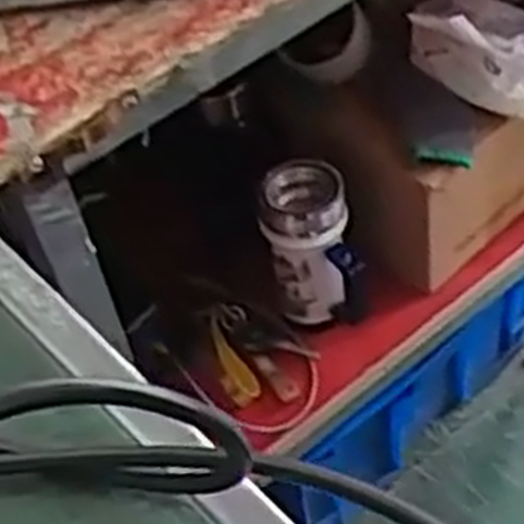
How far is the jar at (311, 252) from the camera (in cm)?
111.8
